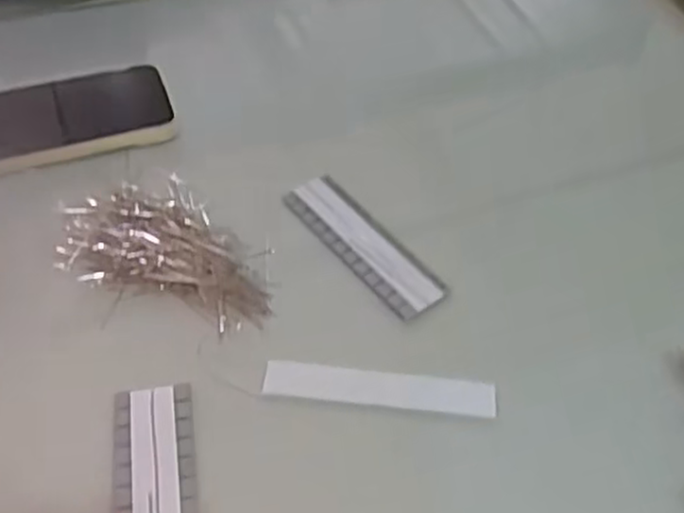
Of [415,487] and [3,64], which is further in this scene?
[3,64]

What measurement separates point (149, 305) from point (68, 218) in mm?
87

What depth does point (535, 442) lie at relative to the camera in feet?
1.26

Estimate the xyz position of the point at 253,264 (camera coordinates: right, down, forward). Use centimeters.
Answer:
(-5.4, 0.5, 45.4)

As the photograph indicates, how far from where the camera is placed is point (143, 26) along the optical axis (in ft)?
2.13

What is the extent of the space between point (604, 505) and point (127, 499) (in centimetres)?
23.6

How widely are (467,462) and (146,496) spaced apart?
0.527 ft

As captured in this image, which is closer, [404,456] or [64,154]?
[404,456]

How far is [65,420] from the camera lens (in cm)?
38.0

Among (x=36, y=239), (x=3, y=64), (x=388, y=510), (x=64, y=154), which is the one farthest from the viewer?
(x=3, y=64)

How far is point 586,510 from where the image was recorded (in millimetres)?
367

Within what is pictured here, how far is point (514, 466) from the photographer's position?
37.8 centimetres

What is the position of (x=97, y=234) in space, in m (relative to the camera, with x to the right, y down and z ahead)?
(-0.151, -0.013, 0.457)

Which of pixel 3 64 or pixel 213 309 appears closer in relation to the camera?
pixel 213 309

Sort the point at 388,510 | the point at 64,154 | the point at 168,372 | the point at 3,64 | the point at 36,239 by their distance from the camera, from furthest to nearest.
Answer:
the point at 3,64 > the point at 64,154 > the point at 36,239 > the point at 168,372 > the point at 388,510

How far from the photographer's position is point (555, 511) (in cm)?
36.7

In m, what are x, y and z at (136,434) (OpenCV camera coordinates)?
(-0.104, 0.090, 0.377)

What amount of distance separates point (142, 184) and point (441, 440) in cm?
25.6

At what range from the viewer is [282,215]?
0.49 m

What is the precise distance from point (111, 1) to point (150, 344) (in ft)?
1.15

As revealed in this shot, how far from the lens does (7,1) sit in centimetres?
60.1

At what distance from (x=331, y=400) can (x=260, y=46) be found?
16.39 inches

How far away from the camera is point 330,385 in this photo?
39.9cm
